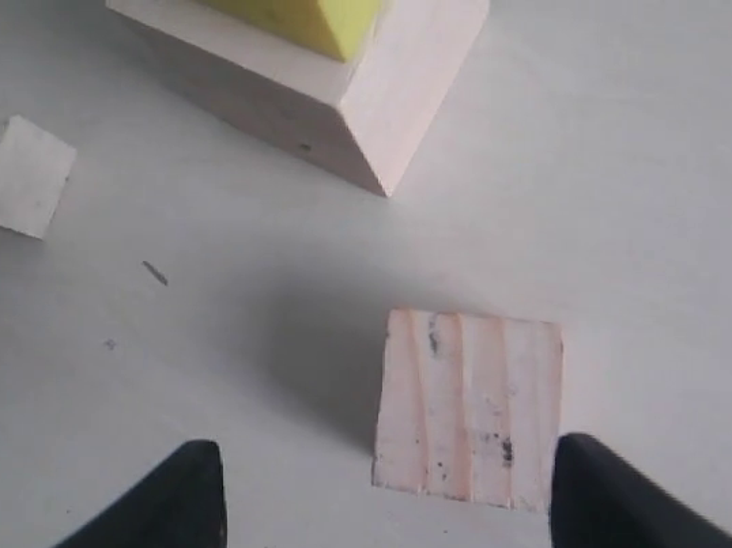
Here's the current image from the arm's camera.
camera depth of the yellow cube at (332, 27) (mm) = 161
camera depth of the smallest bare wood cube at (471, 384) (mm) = 186
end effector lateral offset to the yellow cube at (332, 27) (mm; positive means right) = -12
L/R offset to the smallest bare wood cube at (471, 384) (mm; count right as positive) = +24
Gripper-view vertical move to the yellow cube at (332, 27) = up
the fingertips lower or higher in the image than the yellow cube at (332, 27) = lower
